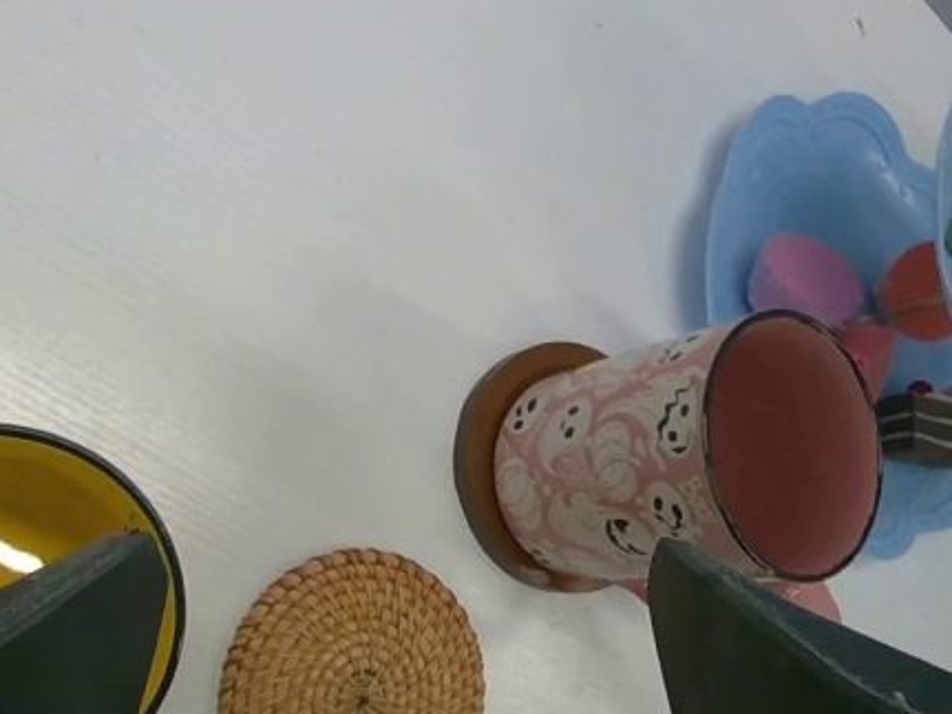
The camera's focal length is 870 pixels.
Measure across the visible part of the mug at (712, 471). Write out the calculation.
Real size ≈ 13.5 cm
Edge pixels: (511, 530), (876, 423)
Size in pixels = √((876 - 511)² + (530 - 423)²) = 380 px
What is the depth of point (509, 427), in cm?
34.6
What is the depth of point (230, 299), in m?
0.317
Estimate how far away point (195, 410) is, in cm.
30.6
